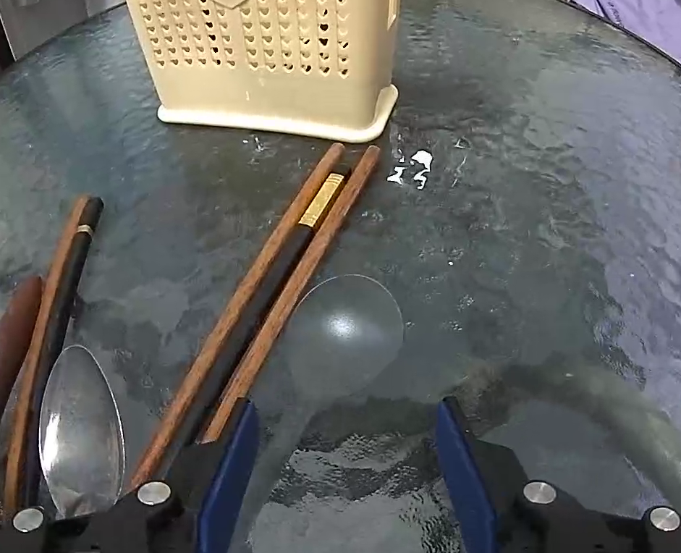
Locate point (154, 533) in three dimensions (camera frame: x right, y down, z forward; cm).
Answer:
(-3.2, 4.4, 6.3)

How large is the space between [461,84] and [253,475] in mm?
250

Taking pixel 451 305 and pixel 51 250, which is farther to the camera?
pixel 51 250

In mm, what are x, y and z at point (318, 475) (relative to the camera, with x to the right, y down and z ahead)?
(-6, 58, 122)

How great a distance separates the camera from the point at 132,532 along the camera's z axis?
0.197ft

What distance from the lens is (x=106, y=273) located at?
0.170 metres

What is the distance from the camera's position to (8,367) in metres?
0.132

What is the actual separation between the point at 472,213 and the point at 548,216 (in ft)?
0.120

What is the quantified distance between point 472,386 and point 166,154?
0.187 meters

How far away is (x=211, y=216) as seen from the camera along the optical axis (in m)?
0.188

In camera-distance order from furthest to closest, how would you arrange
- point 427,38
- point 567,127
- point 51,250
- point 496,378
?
point 427,38
point 567,127
point 51,250
point 496,378

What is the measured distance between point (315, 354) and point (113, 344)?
7.6cm

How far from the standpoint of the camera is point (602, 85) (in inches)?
10.78

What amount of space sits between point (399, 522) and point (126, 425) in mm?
93

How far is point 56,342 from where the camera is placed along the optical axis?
14.4cm

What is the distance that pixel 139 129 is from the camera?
0.778ft

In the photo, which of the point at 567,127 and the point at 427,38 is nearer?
the point at 567,127

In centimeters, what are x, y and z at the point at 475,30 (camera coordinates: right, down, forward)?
(11.3, -21.0, 32.5)

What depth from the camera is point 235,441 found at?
0.093 meters

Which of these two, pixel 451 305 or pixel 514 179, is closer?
pixel 451 305

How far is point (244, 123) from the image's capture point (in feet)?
0.730

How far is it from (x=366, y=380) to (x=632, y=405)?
9.8cm

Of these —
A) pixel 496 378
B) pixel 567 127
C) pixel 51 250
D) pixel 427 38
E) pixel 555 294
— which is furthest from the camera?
pixel 427 38
